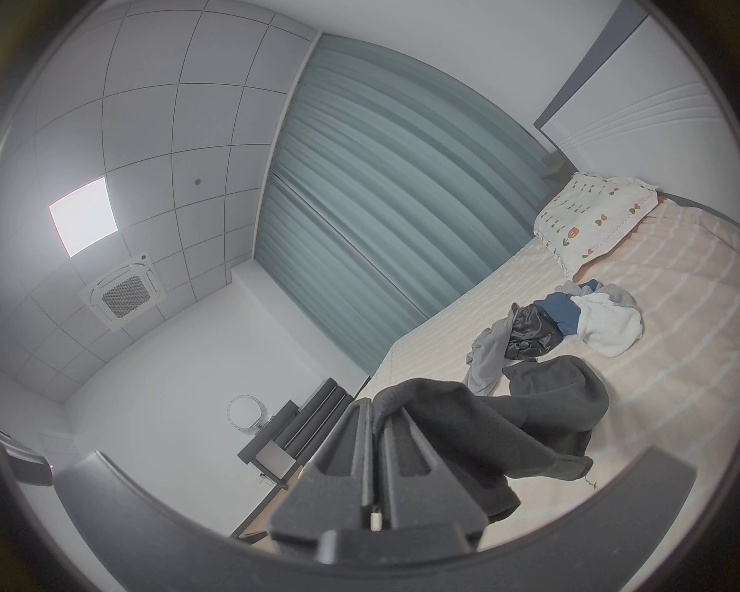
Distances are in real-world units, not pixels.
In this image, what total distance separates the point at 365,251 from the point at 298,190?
106.4cm

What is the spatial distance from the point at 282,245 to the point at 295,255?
267 millimetres

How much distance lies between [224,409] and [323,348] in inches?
67.47

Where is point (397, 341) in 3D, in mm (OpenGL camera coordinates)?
(277, -434, -1891)

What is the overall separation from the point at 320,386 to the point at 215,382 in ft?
5.13

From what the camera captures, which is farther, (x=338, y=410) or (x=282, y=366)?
(x=282, y=366)

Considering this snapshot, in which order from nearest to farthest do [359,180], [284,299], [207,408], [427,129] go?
[427,129], [359,180], [207,408], [284,299]

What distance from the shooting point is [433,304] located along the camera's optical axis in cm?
191.0

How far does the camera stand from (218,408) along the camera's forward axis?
211.8 centimetres

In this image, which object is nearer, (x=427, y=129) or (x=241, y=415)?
(x=427, y=129)

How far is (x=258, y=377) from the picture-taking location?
2.61 meters

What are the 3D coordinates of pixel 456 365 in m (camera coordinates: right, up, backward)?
(0.367, -0.287, -0.771)

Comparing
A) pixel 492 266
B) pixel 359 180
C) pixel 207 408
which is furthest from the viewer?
pixel 207 408

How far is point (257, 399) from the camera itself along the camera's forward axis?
2.45 metres

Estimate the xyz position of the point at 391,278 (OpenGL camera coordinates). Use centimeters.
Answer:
(22.8, 18.7, -200.9)

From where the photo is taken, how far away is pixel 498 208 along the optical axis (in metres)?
1.23

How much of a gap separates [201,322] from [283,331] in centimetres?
140.3

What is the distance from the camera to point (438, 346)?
1066 millimetres

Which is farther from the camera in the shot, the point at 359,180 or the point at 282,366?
the point at 282,366

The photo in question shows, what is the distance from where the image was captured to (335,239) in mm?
2123

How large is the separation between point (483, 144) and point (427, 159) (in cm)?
43.0

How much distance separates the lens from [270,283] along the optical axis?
3.14 metres

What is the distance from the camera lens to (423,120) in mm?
1157
